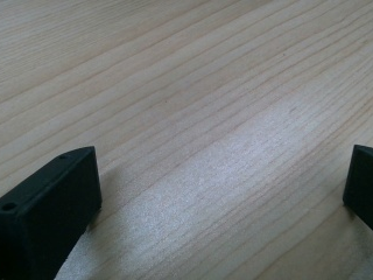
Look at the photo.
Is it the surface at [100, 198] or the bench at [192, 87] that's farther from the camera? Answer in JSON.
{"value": "bench at [192, 87]"}
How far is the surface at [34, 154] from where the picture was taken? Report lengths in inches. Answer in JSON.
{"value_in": 4.9}
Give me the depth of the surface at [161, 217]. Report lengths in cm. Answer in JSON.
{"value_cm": 11.0}
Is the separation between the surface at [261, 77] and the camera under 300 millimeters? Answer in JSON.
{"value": true}
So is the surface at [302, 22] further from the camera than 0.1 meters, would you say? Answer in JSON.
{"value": true}
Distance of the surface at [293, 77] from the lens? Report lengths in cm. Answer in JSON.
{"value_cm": 14.4}
